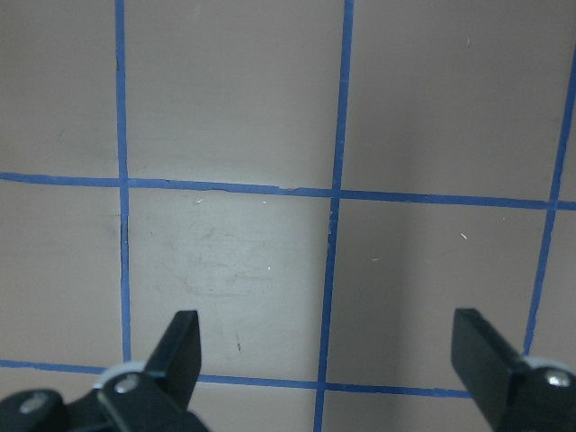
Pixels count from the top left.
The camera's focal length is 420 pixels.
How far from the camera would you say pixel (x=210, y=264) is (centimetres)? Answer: 47.8 centimetres
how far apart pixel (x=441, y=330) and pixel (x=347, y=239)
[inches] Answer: 6.0 inches
